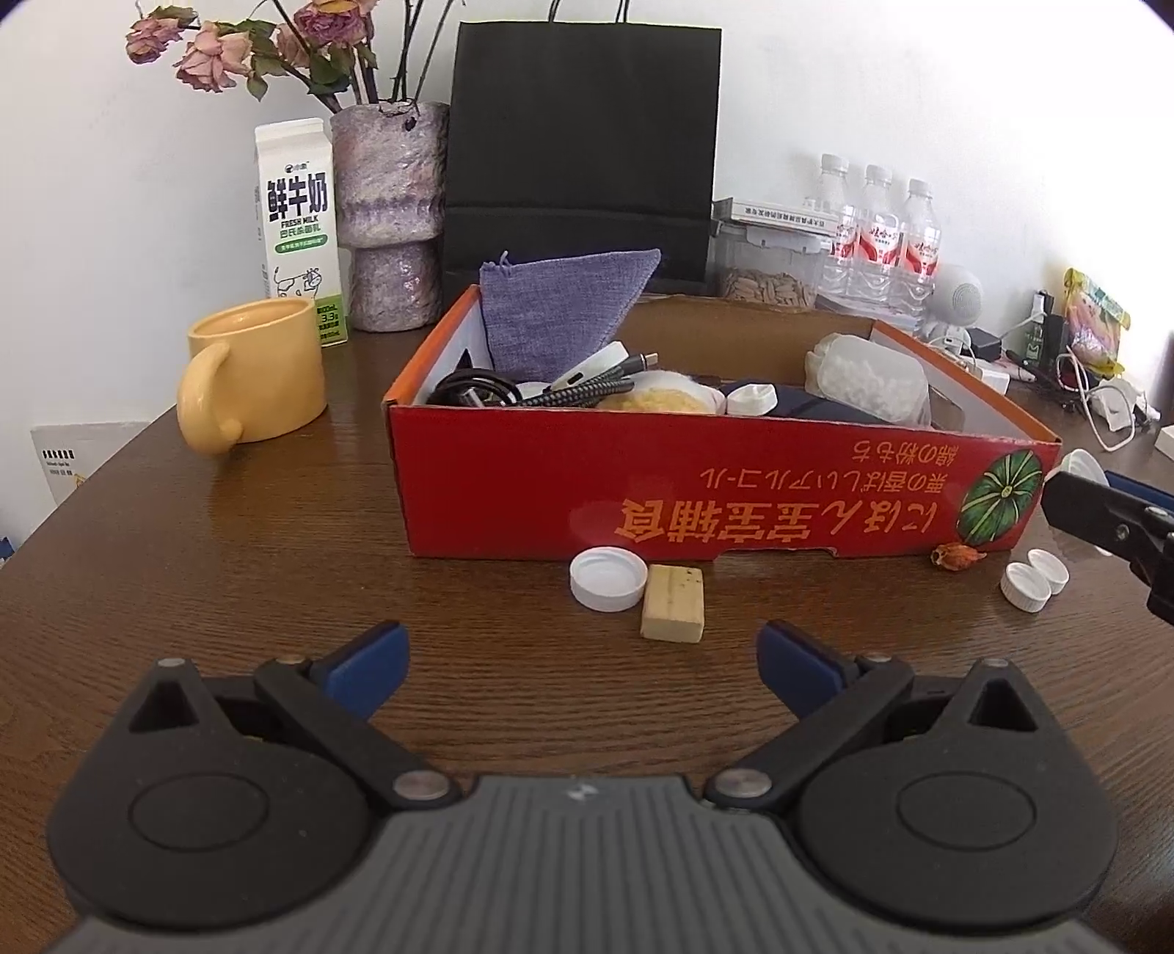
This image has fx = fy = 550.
Suppose someone rolled the yellow mug near (254, 382) directly at the small wooden block near (674, 597). Would it head toward the right or left of the photo?
Options: left | right
Answer: right
Which side of the small wooden block near (674, 597) is the yellow mug near (254, 382) on, right or left?
Options: right | left
Answer: left
Relative to the yellow mug near (254, 382), does the small wooden block near (674, 597) belong to the foreground or the background of the shot?
Options: the background | the foreground
Answer: the foreground
